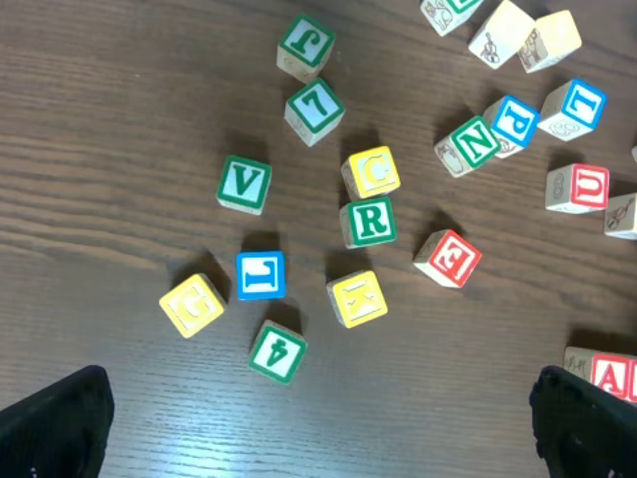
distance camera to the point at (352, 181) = 300 mm.
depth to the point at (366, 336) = 314 mm.
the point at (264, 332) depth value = 276 mm.
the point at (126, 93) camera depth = 305 mm.
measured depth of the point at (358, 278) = 285 mm.
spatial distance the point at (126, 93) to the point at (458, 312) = 290 mm.
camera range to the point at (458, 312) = 324 mm.
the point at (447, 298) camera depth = 324 mm.
